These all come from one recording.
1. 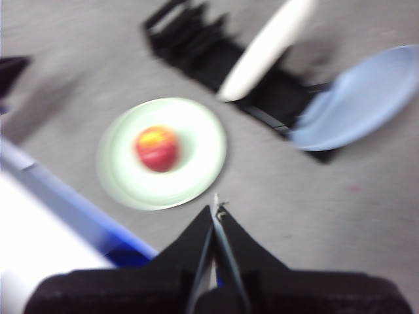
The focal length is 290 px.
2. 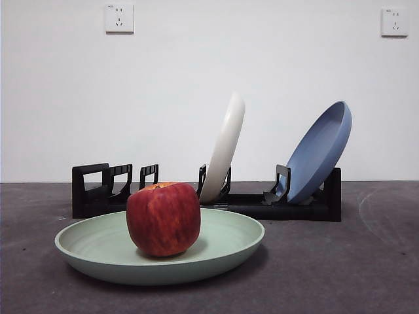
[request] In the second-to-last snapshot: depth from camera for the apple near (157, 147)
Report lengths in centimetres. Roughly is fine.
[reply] 44cm
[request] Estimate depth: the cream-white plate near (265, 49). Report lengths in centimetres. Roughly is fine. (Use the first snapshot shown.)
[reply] 37cm
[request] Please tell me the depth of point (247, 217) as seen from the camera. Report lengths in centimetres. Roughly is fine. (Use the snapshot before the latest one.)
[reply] 46cm
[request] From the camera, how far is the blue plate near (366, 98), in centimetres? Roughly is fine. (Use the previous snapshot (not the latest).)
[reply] 44cm
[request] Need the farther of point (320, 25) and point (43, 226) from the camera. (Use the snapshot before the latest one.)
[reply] point (320, 25)
